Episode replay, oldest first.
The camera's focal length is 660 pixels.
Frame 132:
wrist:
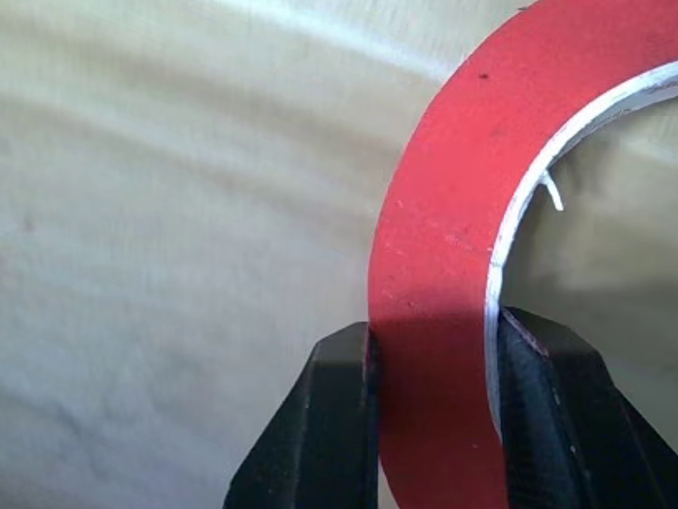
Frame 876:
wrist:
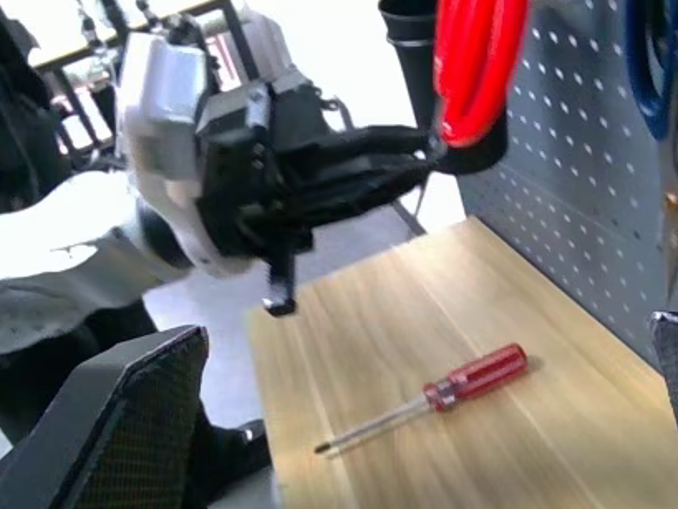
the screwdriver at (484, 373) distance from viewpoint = 496 millimeters.
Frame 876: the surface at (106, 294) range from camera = 364 millimeters.
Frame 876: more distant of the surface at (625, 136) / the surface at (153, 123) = The surface at (625, 136).
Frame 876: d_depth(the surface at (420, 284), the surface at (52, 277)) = 318 millimeters.
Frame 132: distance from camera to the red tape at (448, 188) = 94 millimeters.
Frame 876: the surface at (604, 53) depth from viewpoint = 370 millimeters.
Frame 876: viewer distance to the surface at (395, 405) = 510 millimeters.
